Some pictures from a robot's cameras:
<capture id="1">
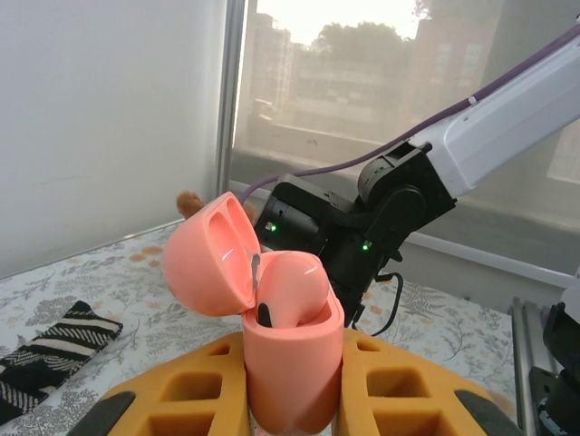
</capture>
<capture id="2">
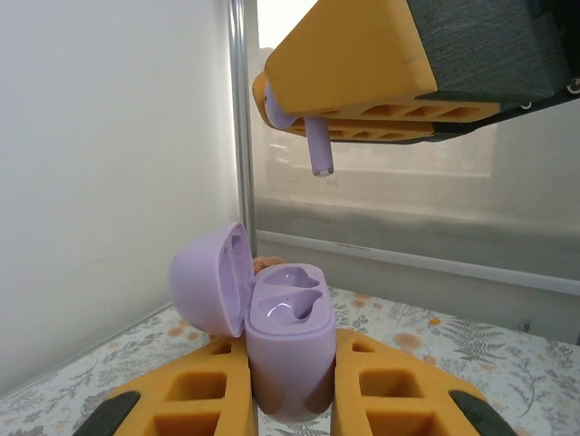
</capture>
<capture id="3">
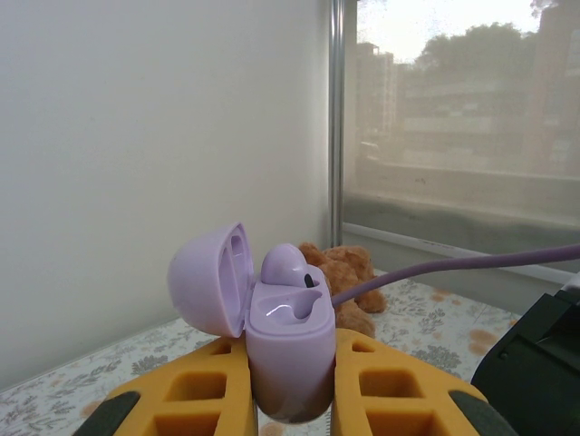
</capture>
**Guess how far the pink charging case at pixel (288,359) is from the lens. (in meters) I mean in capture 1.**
0.065 metres

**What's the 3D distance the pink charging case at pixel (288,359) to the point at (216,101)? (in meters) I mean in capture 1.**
0.937 metres

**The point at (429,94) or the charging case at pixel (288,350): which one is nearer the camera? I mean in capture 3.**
the charging case at pixel (288,350)

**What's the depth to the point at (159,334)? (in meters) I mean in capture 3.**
0.659 metres

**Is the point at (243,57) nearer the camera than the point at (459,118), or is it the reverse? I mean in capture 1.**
the point at (459,118)

